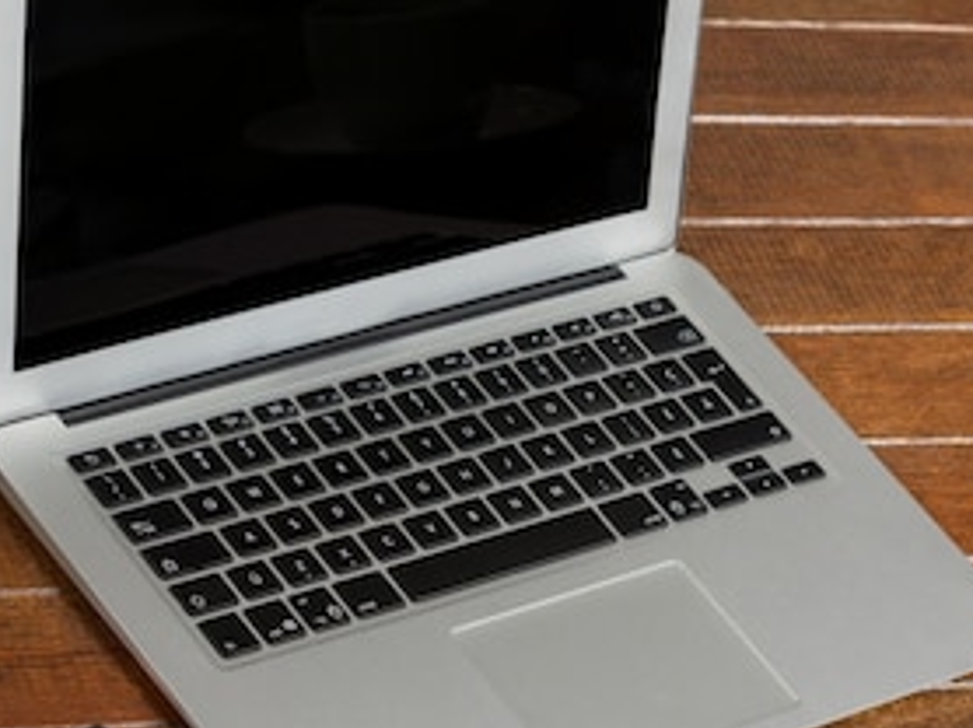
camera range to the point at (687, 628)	1.74 m
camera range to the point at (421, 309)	1.81 m
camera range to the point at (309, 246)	1.77 m
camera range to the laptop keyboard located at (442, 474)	1.76 m
